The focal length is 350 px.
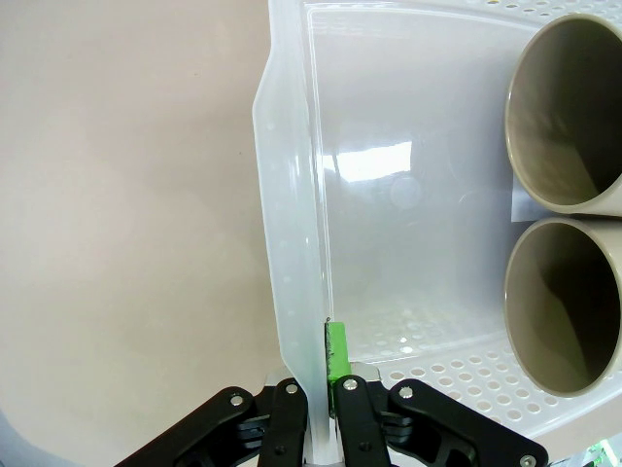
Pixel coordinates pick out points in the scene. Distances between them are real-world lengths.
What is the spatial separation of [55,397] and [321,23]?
38.4 centimetres

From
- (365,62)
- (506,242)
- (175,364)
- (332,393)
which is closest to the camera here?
(332,393)

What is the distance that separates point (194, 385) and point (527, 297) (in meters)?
0.227

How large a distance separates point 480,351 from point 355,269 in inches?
3.99

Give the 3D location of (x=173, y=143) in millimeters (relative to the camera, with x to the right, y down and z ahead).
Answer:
(-79, -54, 187)

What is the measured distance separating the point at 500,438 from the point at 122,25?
0.260m

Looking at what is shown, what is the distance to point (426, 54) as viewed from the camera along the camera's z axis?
0.159 m

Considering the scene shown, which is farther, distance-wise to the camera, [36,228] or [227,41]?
[36,228]

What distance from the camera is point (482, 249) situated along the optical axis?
0.194 m

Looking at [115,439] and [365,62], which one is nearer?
[365,62]

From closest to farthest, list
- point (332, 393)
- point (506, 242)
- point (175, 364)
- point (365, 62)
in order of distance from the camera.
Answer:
point (332, 393) → point (365, 62) → point (506, 242) → point (175, 364)

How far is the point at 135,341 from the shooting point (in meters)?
0.225

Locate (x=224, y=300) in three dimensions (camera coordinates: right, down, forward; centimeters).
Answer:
(-5.3, 3.8, 21.2)

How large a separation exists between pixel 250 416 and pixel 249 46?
0.174m

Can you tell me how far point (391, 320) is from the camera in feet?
0.676

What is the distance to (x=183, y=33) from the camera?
167 mm

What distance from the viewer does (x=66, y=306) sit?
0.224 m

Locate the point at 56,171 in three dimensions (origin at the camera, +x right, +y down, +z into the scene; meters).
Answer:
(-0.174, -0.046, 0.195)

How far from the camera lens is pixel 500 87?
164mm

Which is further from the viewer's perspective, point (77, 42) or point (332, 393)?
point (77, 42)

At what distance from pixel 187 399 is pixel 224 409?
0.179m

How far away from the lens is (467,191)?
18.1 centimetres

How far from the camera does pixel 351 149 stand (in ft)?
0.571
